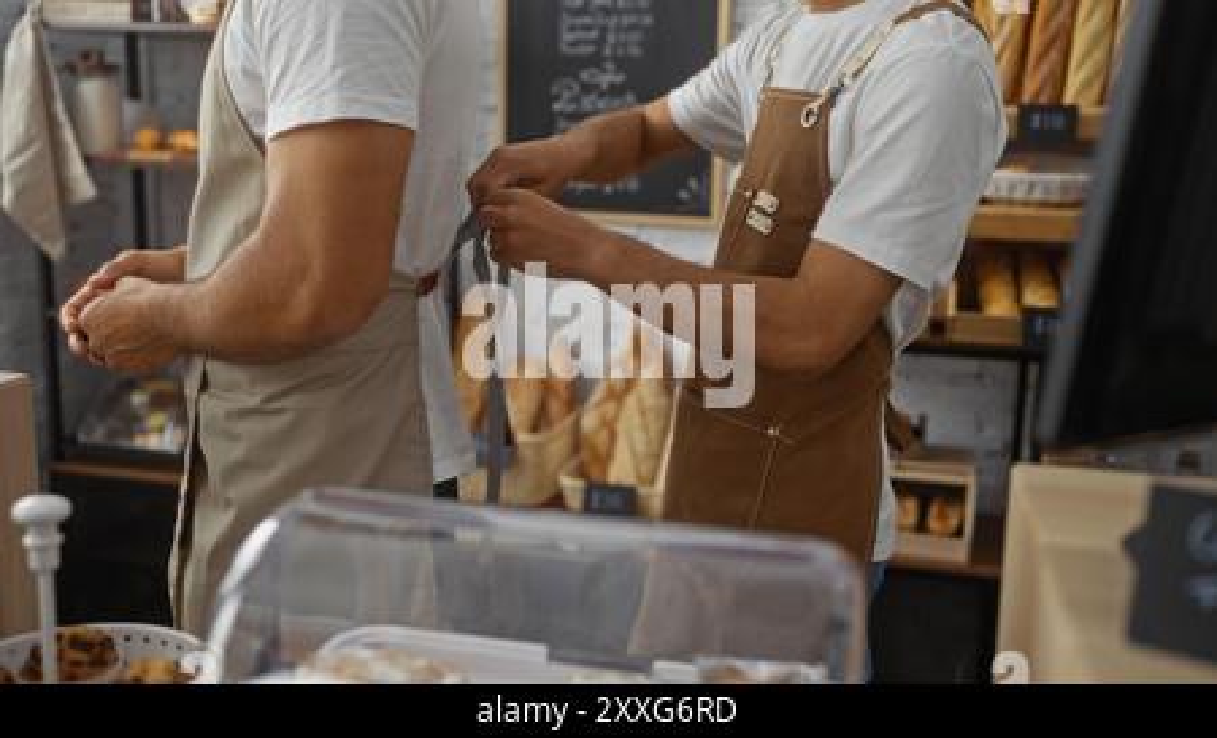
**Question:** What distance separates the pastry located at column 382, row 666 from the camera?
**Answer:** It's 54.4 in away.

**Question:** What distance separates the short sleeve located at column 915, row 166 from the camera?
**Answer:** It's 71.2 in away.

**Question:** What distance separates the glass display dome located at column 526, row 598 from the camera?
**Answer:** It's 58.4 in away.

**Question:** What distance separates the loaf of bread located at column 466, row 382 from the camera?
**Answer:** It's 136.8 in away.

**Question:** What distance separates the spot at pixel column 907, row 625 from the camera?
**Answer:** It's 129.7 in away.

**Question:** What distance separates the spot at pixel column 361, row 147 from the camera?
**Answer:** It's 67.5 in away.

